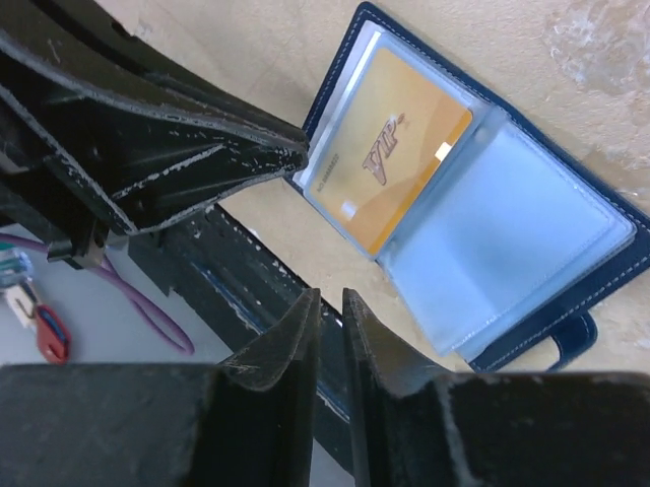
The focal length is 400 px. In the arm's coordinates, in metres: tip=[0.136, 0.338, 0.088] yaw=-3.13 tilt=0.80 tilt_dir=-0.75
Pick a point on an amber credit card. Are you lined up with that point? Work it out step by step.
Amber credit card: pixel (400, 126)
Going straight down, the gripper lands at: (408, 249)
Offset right in the picture: about -0.006 m
Offset up in the picture: about 0.058 m
Picture right, in the arm's axes = (cos(yaw), sin(yaw)) = (cos(-3.13), sin(-3.13)) = (-1.000, -0.012)
Picture up, in the arm's axes = (-sin(yaw), cos(yaw)) = (0.012, -1.000)
Move = offset right * picture right + offset up * picture up = -0.006 * (-1.000, -0.012) + 0.058 * (0.012, -1.000) = (0.007, -0.058) m
Goal = tip + move = (0.136, 0.338) + (0.007, -0.058) = (0.143, 0.280) m
Length of the move = sqrt(0.007^2 + (-0.058)^2) = 0.058 m
Lined up (within 0.02 m)? 0.058 >= 0.02, so no
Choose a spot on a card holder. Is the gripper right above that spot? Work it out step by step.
Card holder: pixel (504, 238)
Going straight down, the gripper lands at: (408, 249)
Offset right in the picture: about 0.044 m
Offset up in the picture: about 0.014 m
Picture right, in the arm's axes = (cos(yaw), sin(yaw)) = (cos(-3.13), sin(-3.13)) = (-1.000, -0.012)
Picture up, in the arm's axes = (-sin(yaw), cos(yaw)) = (0.012, -1.000)
Move = offset right * picture right + offset up * picture up = 0.044 * (-1.000, -0.012) + 0.014 * (0.012, -1.000) = (-0.044, -0.015) m
Goal = tip + move = (0.136, 0.338) + (-0.044, -0.015) = (0.092, 0.323) m
Length of the move = sqrt((-0.044)^2 + (-0.015)^2) = 0.046 m
Lined up (within 0.02 m)? 0.046 >= 0.02, so no
